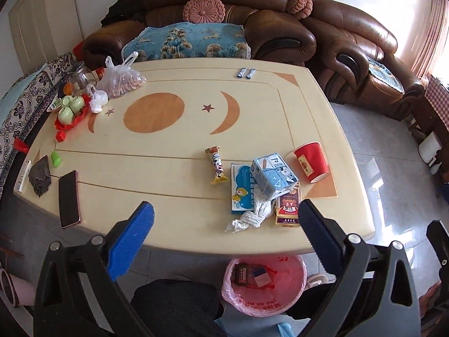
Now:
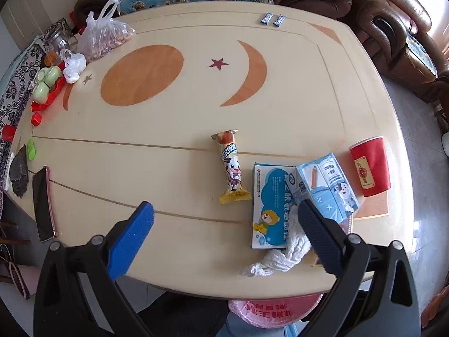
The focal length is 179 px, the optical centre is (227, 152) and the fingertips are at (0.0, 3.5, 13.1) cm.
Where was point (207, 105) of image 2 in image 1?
[201, 133]
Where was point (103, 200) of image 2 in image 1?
[127, 191]
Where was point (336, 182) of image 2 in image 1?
[279, 166]
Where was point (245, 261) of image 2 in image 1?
[228, 221]
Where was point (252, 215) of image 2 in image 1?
[230, 191]
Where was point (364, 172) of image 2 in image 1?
[305, 164]
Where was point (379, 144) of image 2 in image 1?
[315, 145]
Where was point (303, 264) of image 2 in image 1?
[269, 223]
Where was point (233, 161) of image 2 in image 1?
[218, 161]
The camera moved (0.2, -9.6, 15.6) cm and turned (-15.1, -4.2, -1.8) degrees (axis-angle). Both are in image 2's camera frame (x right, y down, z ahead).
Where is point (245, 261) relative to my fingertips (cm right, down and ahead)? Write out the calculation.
In image 1: (228, 221)
Lens distortion: too large to triangulate
Depth: about 21.0 cm
Right of the camera: about 2.5 cm
Down from the camera: about 14.6 cm
From the fingertips = (right, down, depth) - fingertips = (2.5, 14.6, 21.0) - (0.0, 3.5, 13.1) = (2.5, 11.1, 7.9) cm
Between the fingers? no
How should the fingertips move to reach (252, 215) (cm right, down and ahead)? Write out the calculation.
In image 1: (230, 191)
Lens distortion: small
With the camera's turn undone = (230, 191) rotated by (15.1, 4.2, 1.8) degrees = (243, 144)
Shift in y = 144 - 215 = -71 px
Pixels from centre = 144 - 152 = -8 px
Depth = (focal length * move down - pixels from centre * move ahead) / shift = (179 * (-9.6) - (-8) * 15.6) / (-71) = (-1718.4 - (-124.8)) / (-71) = -1593.6 / (-71) = 22.4 cm
Right of the camera: about 3.3 cm
Down from the camera: about 8.2 cm
From the fingertips = (right, down, depth) - fingertips = (3.3, 8.2, 22.4) - (0.0, 3.5, 13.1) = (3.3, 4.7, 9.3) cm
Between the fingers? no
